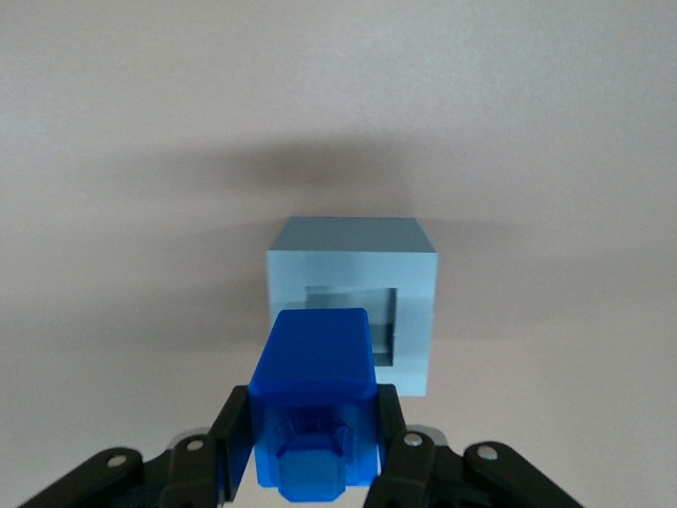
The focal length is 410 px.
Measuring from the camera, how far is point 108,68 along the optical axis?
0.261m

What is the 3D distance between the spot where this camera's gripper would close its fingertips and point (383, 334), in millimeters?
92

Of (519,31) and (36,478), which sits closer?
(519,31)

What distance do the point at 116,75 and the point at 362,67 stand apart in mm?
159

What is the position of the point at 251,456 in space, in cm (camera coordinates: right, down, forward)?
(-7.8, 17.1, 34.3)

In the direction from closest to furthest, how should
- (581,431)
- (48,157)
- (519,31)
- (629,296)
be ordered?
(519,31), (48,157), (629,296), (581,431)

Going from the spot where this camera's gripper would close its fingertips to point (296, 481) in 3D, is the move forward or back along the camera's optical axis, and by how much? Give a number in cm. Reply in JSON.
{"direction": "back", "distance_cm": 2.4}

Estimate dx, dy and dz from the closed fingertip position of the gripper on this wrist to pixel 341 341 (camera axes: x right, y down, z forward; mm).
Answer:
(9, -17, 17)

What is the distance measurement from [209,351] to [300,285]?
14.4 centimetres

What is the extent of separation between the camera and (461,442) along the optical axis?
1.142 feet

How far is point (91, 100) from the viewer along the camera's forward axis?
10.49 inches

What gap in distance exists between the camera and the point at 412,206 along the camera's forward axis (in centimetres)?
28.7

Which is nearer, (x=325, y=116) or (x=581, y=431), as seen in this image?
(x=325, y=116)

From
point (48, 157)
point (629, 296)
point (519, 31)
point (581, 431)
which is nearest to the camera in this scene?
point (519, 31)

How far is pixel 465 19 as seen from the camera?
251 millimetres

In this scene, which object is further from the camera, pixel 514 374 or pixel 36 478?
pixel 36 478

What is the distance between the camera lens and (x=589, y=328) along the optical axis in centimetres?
31.4

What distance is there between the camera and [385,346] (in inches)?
9.51

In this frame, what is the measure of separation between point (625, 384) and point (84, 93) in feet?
1.503

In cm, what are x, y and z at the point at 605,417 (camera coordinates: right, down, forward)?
(22.1, 13.7, 33.9)

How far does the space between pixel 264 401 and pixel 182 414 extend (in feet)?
0.804

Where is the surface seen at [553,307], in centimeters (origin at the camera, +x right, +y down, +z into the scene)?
(16.0, 4.0, 30.9)

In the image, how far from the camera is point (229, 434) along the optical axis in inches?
4.60

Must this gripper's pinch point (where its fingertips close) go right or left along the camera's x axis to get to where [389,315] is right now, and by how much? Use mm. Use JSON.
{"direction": "right", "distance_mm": 37}

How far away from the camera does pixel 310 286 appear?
8.80 inches

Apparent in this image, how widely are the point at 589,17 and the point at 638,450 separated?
347 mm

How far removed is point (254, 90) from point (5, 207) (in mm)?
199
